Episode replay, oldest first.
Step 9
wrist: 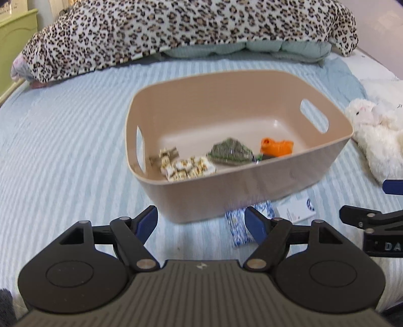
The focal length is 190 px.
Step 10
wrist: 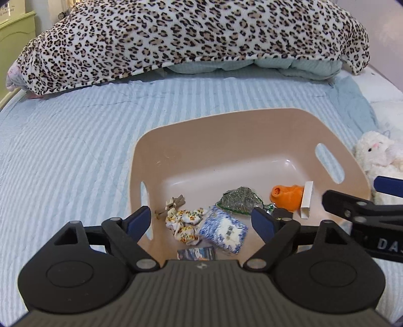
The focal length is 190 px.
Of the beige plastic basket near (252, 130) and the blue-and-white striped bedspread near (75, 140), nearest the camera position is the beige plastic basket.
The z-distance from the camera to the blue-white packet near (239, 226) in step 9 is 8.5 inches.
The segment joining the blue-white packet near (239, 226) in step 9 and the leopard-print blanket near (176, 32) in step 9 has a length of 22.6 inches.
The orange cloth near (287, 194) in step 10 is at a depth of 10.8 inches.
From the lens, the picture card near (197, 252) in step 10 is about 8.9 inches away.
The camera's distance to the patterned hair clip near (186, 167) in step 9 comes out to 11.0 inches.
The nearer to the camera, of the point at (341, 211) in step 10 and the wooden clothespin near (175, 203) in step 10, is the point at (341, 211) in step 10.
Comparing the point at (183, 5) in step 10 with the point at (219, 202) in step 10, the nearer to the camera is the point at (219, 202) in step 10.
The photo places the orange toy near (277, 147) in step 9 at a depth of 11.5 inches.
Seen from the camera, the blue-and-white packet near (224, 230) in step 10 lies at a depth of 9.1 inches.
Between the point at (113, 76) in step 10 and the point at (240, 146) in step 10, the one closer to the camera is the point at (240, 146) in step 10.
